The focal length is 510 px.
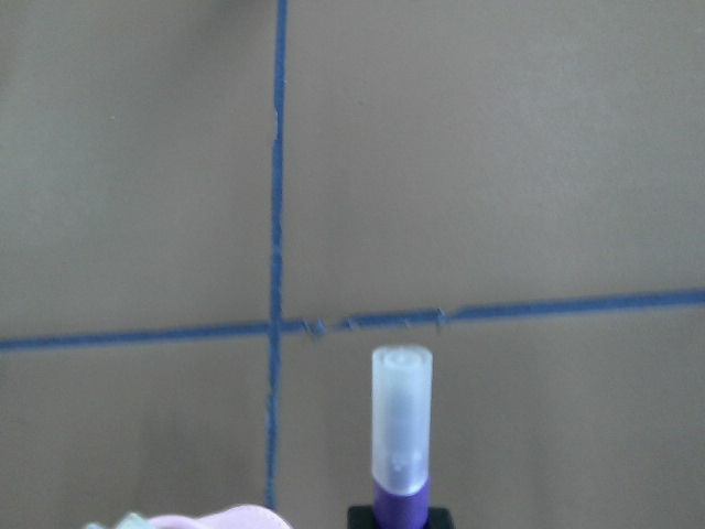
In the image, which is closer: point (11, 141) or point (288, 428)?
point (288, 428)

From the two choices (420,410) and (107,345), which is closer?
(420,410)

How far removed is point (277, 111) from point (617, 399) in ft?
1.143

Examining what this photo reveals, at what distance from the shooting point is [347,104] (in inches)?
17.31

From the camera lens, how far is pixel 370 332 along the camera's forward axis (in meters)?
0.368

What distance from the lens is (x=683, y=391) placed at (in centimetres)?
31.2

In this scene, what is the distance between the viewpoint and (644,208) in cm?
35.4

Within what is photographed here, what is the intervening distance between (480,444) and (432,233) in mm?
152

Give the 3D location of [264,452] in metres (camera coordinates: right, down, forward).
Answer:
(-0.062, 0.133, 0.356)

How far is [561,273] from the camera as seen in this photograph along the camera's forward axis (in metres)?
0.352

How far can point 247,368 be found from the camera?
38.0 cm

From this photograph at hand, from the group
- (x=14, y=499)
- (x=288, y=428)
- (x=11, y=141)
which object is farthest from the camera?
(x=11, y=141)

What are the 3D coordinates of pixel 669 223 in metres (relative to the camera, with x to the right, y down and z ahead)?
(0.216, -0.027, 0.348)

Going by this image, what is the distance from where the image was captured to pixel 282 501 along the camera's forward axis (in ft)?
1.125

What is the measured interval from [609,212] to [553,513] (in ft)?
0.666

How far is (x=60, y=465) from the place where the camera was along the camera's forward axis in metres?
0.387

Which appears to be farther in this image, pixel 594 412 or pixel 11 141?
pixel 11 141

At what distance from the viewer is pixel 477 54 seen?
427mm

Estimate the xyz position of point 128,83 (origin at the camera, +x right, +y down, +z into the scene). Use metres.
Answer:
(-0.225, -0.179, 0.507)

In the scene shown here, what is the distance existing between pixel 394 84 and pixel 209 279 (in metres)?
0.226

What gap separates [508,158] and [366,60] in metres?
0.158

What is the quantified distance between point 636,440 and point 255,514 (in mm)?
247

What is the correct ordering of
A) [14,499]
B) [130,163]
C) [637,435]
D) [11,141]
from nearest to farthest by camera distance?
1. [637,435]
2. [14,499]
3. [130,163]
4. [11,141]
